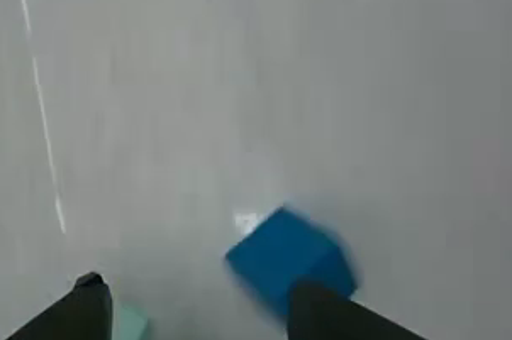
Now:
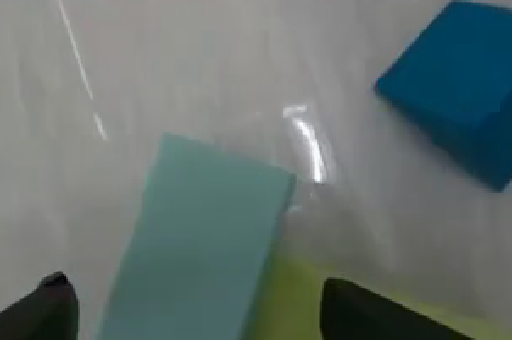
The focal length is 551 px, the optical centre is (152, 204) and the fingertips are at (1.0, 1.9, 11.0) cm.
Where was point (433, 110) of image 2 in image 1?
[254, 280]
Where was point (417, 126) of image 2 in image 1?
[248, 287]
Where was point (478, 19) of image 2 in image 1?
[290, 225]
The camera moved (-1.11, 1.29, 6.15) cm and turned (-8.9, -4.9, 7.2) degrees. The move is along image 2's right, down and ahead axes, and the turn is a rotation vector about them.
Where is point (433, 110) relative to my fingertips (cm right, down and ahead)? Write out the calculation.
Match in image 1: (254, 280)
Lens distortion: small
With the camera's turn undone = (254, 280) rotated by (8.9, 4.9, -7.2) degrees = (306, 178)
Disparity in x = 306 - 433 = -127 px
Pixels from centre = 306 - 152 = 154 px
Depth = (focal length · move right - pixels from centre · move ahead) / disparity = (551 · (-1.11) - 154 · 6.15) / (-127) = (-611.61 - 947.1) / (-127) = -1558.71 / (-127) = 12.3 cm
Right of the camera = (x - centre x) · depth / focal length = (433 - 152) · 12.3 / 551 = 6.3 cm
Down from the camera = (y - centre y) · depth / focal length = (110 - 204) · 12.3 / 551 = -2.1 cm
From the fingertips = (right, down, depth) - fingertips = (6.3, -2.1, 12.3) - (1.0, 1.9, 11.0) = (5.3, -4.0, 1.3) cm
Between the fingers? no
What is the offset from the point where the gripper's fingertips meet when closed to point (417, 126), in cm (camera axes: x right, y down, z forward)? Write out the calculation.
Match in image 1: (248, 287)
Lens distortion: small
With the camera's turn undone = (248, 287) rotated by (8.9, 4.9, -7.2) degrees = (301, 186)
Disparity in x = 301 - 417 = -116 px
Pixels from centre = 301 - 152 = 149 px
Depth = (focal length · move right - pixels from centre · move ahead) / disparity = (551 · (-1.11) - 149 · 6.15) / (-116) = (-611.61 - 916.35) / (-116) = -1527.96 / (-116) = 13.2 cm
Right of the camera = (x - centre x) · depth / focal length = (417 - 152) · 13.2 / 551 = 6.3 cm
Down from the camera = (y - centre y) · depth / focal length = (126 - 204) · 13.2 / 551 = -1.9 cm
From the fingertips = (right, down, depth) - fingertips = (6.3, -1.9, 13.2) - (1.0, 1.9, 11.0) = (5.3, -3.8, 2.2) cm
Between the fingers? no
